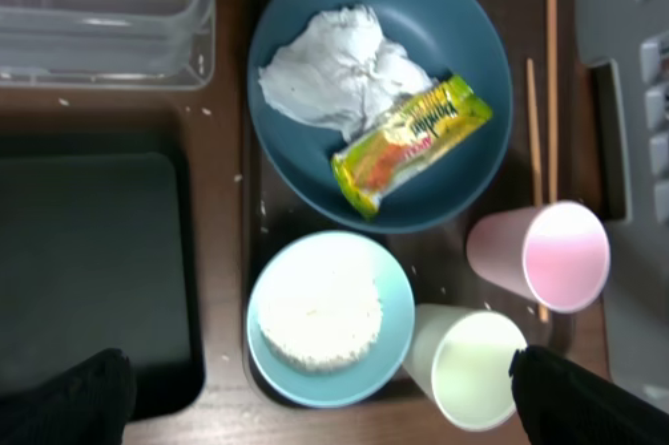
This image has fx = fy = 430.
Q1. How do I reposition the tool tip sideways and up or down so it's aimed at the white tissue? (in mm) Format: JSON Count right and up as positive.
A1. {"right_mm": 12, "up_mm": 26}

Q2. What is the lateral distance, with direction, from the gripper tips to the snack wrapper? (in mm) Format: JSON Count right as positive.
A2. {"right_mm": 87}

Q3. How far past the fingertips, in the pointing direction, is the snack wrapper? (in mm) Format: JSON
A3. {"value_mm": 268}

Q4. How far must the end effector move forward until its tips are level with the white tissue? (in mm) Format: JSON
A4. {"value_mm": 262}

